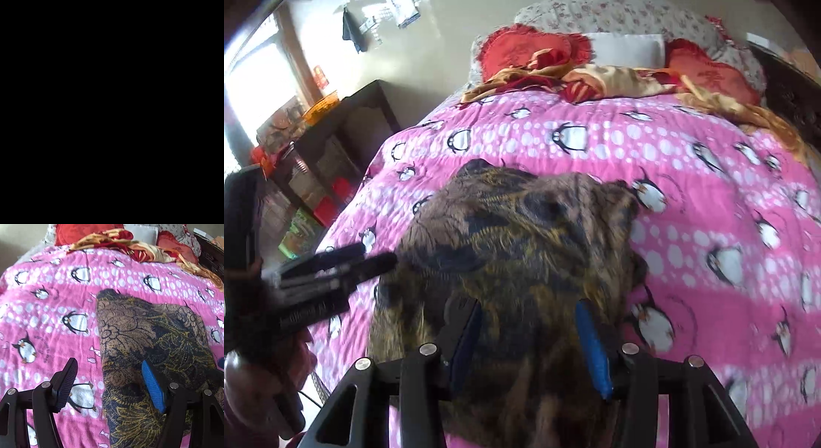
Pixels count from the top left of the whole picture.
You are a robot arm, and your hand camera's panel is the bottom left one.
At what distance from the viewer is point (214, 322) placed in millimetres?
292

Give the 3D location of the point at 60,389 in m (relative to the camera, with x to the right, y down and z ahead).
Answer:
(-0.034, 0.036, 0.074)

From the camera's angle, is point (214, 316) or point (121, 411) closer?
point (121, 411)

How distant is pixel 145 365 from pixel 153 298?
0.773 ft

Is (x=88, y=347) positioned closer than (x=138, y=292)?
Yes

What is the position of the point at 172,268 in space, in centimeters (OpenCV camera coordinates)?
(23.0, -25.5, 38.1)

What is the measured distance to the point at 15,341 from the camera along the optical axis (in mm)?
177

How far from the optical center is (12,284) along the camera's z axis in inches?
10.29

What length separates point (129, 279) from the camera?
0.976 feet

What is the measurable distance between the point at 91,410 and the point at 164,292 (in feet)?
1.047

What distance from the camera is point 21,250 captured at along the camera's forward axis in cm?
83.6

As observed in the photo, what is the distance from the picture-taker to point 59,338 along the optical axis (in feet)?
0.684

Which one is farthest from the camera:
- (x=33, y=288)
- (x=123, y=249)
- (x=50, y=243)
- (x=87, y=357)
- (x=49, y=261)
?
(x=50, y=243)

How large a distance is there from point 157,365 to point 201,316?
0.853 ft

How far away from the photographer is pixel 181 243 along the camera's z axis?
703 mm

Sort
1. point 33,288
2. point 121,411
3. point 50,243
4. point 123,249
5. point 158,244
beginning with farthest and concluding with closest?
point 158,244 > point 50,243 > point 123,249 > point 33,288 > point 121,411

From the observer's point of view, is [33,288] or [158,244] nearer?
[33,288]

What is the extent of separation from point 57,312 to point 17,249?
1.400 metres

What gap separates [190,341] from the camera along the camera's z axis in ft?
0.657

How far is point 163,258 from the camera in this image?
396 millimetres

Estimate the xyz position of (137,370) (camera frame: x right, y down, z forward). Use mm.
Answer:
(32, 43, 149)

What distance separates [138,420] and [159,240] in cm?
106.5

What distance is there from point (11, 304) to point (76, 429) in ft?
0.904
